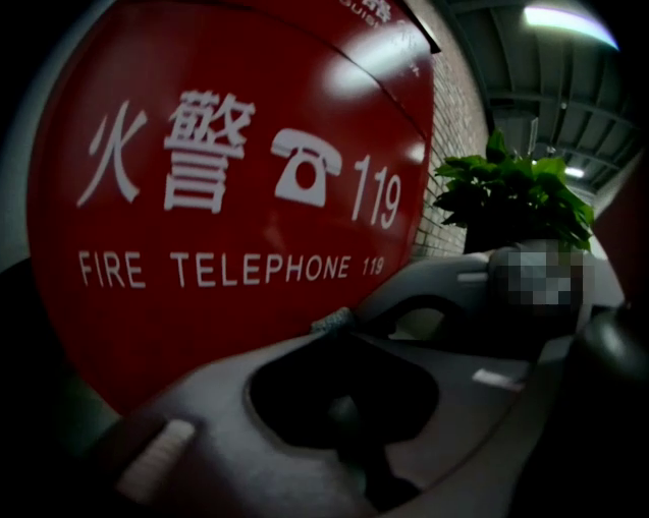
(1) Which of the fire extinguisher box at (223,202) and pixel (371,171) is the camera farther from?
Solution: That would be pixel (371,171).
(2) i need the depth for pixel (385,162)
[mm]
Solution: It's about 113 millimetres away.
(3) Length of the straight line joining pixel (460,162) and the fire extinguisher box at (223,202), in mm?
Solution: Around 610 millimetres, point to point.
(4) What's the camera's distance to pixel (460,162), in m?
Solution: Close to 0.332 metres.
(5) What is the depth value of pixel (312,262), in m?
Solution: The depth is 0.106 metres.
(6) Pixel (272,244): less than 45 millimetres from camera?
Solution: no
